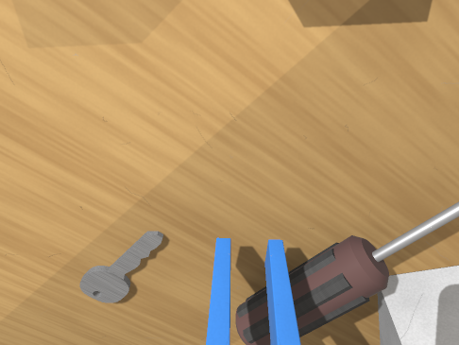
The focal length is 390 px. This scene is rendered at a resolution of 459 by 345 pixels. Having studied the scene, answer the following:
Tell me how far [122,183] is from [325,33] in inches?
3.24

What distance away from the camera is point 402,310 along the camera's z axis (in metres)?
0.149

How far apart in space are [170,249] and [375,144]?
0.087 metres

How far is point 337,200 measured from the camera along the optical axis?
5.52 inches

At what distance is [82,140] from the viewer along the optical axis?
0.416 feet

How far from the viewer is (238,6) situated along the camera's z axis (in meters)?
0.103

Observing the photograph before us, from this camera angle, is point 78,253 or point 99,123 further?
point 78,253

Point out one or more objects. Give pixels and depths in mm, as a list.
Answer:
- screwdriver (333,282): 137 mm
- key (114,276): 161 mm

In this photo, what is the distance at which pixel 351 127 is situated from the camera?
0.404 ft

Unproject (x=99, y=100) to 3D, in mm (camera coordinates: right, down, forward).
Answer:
(-40, -22, 119)

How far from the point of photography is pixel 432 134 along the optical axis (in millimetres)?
125

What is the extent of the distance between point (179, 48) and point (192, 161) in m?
0.038

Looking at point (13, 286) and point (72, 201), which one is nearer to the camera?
point (72, 201)

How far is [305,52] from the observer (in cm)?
11.0

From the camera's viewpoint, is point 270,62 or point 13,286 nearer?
point 270,62

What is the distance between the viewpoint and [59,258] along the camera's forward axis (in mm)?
159

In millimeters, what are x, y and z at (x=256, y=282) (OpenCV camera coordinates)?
(12, 47, 167)
